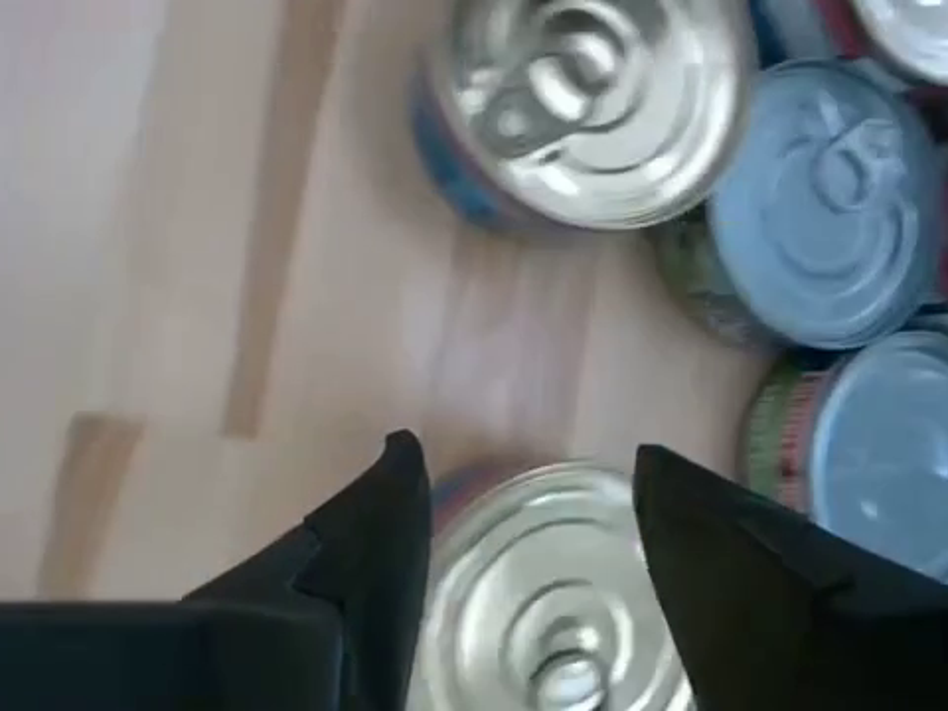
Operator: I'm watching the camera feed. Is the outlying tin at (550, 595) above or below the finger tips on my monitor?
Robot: below
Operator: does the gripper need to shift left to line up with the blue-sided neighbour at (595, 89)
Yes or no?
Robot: no
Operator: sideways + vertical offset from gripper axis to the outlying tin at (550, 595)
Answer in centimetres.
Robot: 0.7 centimetres to the right; 5.1 centimetres down
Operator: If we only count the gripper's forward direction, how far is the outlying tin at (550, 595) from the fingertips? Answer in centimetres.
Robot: about 2.9 centimetres
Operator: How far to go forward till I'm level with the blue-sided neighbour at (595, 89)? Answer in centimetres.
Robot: about 7.2 centimetres
